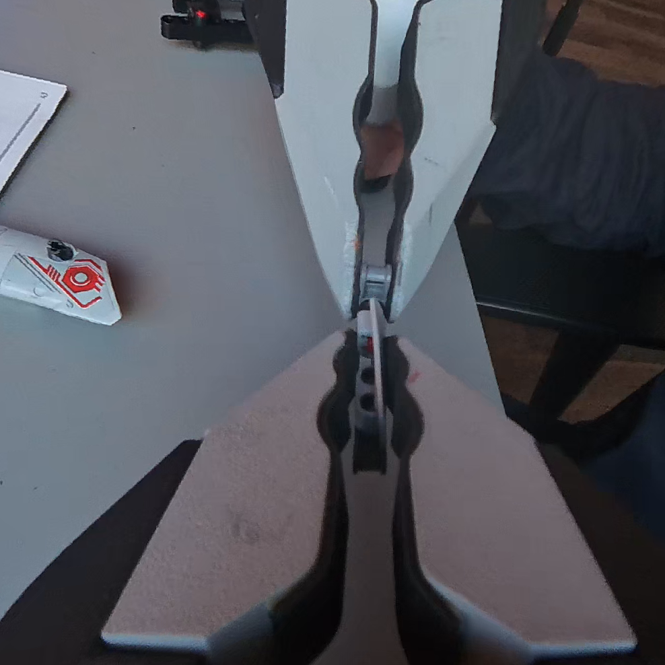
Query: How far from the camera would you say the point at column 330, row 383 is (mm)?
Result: 110 millimeters
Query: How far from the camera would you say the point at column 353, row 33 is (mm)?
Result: 166 millimeters
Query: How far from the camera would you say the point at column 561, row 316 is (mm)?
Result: 367 millimeters
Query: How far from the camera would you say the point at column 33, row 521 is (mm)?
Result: 155 millimeters
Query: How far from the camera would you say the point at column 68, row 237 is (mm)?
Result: 222 millimeters
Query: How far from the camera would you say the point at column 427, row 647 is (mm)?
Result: 70 millimeters
